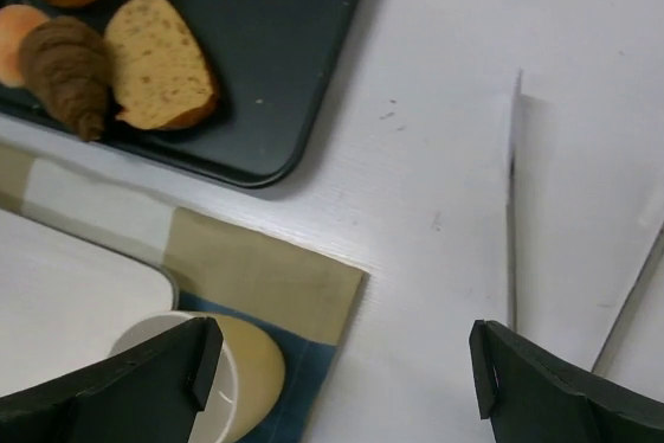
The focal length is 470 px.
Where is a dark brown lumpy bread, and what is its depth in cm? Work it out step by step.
Position in the image: (64, 65)
Opposite edges: (43, 103), (107, 50)
Apparent size = √((107 − 43)² + (103 − 50)²) = 83 px
Actual size ≈ 6.0 cm
Depth = focal length × actual size / apparent size = 470 × 6.0 / 83 = 34.0 cm
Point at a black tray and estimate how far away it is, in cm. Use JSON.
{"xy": [270, 42], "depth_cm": 35.9}
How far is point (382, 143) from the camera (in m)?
0.332
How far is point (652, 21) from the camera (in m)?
0.308
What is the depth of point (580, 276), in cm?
29.7
